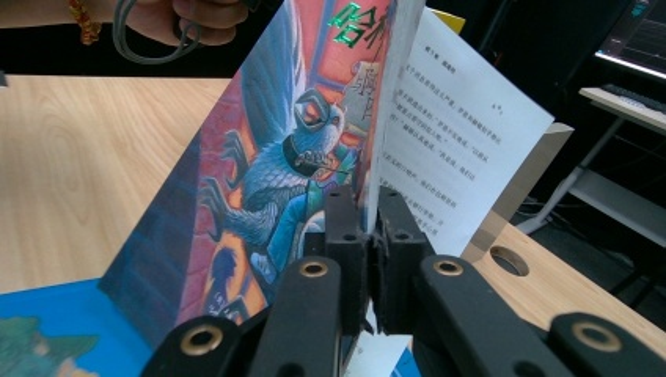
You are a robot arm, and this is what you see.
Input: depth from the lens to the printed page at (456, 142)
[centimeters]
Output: About 12.8 cm
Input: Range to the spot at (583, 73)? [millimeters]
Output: About 1431 mm
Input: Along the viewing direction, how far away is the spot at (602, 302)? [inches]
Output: About 15.7 in
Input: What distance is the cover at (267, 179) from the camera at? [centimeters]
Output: About 14.6 cm
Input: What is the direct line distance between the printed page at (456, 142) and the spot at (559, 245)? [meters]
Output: About 2.019 m
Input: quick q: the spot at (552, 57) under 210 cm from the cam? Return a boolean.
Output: True
